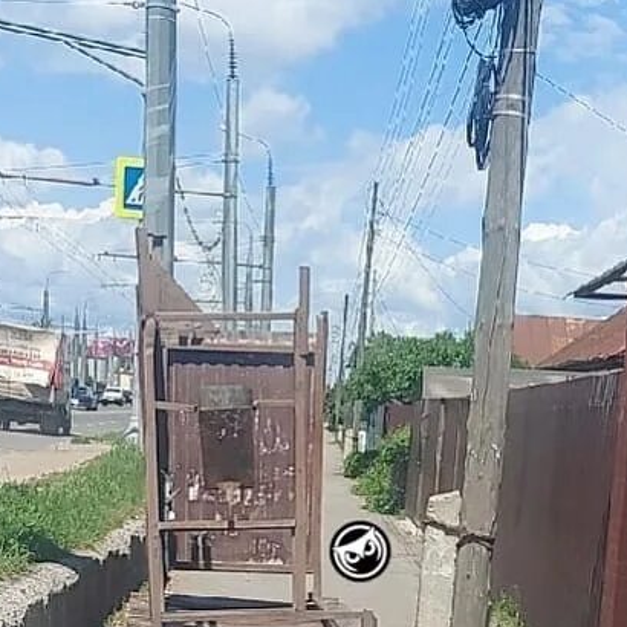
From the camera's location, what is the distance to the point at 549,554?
12478mm

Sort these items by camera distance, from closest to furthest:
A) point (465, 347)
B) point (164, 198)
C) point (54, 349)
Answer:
point (164, 198), point (465, 347), point (54, 349)

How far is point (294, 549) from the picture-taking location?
10.6 m

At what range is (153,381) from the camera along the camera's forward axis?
10275mm

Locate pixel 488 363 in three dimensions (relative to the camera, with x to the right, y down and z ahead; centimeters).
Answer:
(118, 33, 1081)

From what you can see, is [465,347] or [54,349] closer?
[465,347]

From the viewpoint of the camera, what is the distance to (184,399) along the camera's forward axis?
10.8 meters

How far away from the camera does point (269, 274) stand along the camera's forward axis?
51.9 metres

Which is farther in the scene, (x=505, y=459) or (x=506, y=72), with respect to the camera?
(x=505, y=459)

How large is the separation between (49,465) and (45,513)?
1158cm

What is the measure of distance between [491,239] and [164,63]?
899 centimetres

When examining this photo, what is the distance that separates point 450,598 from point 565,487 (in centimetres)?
174

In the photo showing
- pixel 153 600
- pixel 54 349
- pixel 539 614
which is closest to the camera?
pixel 153 600

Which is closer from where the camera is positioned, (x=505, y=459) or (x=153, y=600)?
(x=153, y=600)

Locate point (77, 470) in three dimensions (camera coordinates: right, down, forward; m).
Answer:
(-2.83, 1.88, 19.05)

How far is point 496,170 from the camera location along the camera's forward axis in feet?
35.5

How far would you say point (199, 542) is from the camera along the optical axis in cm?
1110

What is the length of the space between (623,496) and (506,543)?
634 centimetres

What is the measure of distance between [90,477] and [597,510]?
746 centimetres

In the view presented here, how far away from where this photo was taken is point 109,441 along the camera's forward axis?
3270 centimetres

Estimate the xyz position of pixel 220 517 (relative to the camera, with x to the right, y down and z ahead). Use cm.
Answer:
(-62, 136, 1069)

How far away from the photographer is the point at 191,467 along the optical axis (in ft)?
35.5

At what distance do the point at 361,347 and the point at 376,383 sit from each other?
13.0 meters
